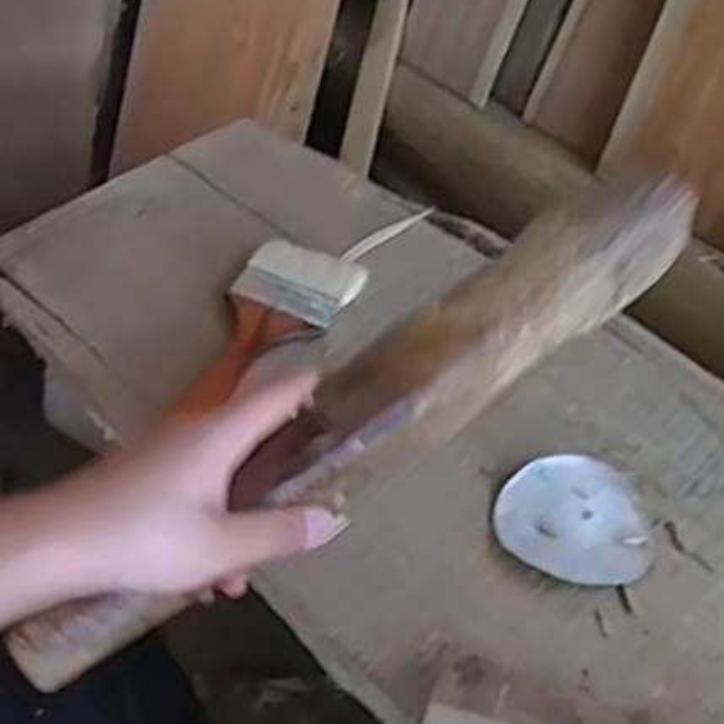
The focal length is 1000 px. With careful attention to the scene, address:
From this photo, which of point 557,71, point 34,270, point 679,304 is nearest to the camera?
point 34,270

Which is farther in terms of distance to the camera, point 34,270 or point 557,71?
point 557,71

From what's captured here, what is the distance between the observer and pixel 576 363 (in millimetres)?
640

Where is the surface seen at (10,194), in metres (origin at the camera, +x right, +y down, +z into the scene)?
(-0.323, -0.154, 0.901)

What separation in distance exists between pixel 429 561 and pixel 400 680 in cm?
7.1

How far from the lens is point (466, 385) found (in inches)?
18.32

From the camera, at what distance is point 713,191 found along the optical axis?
0.838 metres

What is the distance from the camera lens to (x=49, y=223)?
2.287ft

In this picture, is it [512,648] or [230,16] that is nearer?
[512,648]

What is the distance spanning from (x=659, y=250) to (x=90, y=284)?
1.204 feet

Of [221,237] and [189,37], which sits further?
[189,37]

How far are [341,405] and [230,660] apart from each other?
1.470 ft

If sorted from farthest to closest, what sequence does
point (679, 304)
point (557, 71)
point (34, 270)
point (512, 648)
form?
point (557, 71) > point (679, 304) > point (34, 270) > point (512, 648)

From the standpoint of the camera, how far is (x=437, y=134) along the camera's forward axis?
979mm

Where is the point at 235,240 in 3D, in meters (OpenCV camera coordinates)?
(-0.088, -0.084, 0.687)

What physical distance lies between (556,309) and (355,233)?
0.816ft

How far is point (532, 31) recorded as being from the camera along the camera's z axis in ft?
3.022

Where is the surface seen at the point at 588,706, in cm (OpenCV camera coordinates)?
(10.7, 16.4, 49.1)

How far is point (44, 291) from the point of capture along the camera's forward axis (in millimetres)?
662

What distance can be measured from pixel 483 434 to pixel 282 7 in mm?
552

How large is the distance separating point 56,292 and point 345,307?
0.194 m

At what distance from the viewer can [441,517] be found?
0.574 meters

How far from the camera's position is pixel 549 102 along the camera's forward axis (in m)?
0.935
